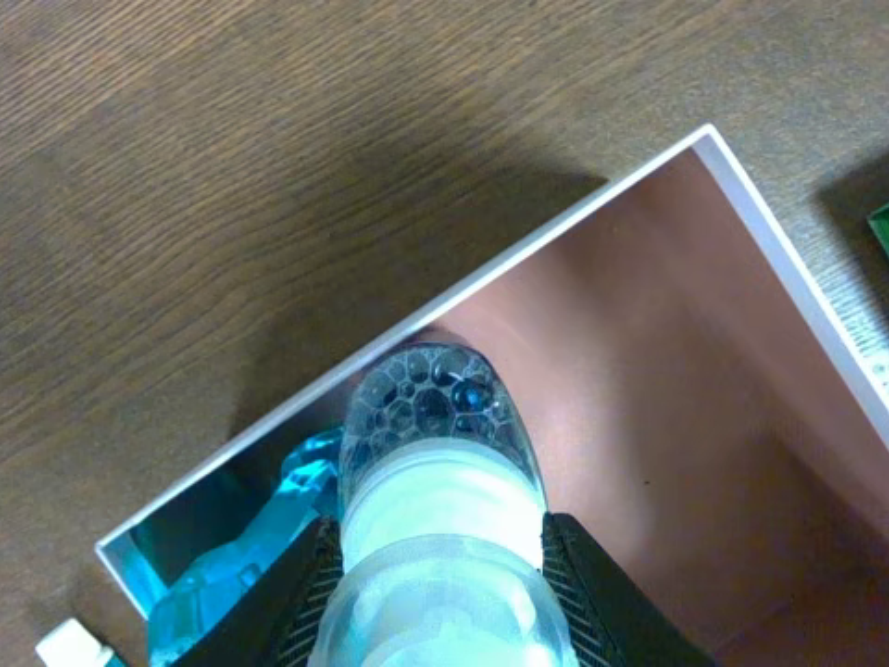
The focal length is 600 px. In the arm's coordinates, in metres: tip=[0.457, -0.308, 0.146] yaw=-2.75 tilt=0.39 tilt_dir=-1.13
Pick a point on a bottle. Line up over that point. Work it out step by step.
Bottle: at (441, 601)
Going straight down, the gripper lands at: (444, 547)
Gap right in the image ≈ 0.000 m
Gap up in the image ≈ 0.000 m
Image right, in the arm's axes = (cos(yaw), sin(yaw)) = (cos(-2.75), sin(-2.75)) = (-0.924, -0.382)
Image up, in the arm's axes = (-sin(yaw), cos(yaw)) = (0.382, -0.924)
Move = gap right * image right + gap up * image up = 0.000 * (-0.924, -0.382) + 0.000 * (0.382, -0.924) = (0.000, 0.000) m
Goal = tip + move = (0.457, -0.308) + (0.000, 0.000) = (0.457, -0.308) m
Distance to move = sqrt(0.000^2 + 0.000^2) = 0.000 m
Lined up already (within 0.02 m)? 0.000 < 0.02, so yes
